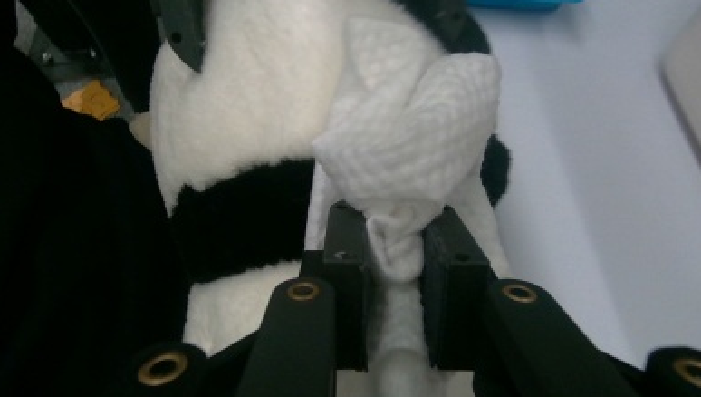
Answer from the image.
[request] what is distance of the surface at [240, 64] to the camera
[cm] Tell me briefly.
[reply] 13.6 cm, roughly.
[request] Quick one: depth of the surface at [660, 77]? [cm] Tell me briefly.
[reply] Roughly 28.5 cm.
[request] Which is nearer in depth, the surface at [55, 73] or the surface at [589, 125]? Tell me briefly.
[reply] Going with the surface at [589, 125].
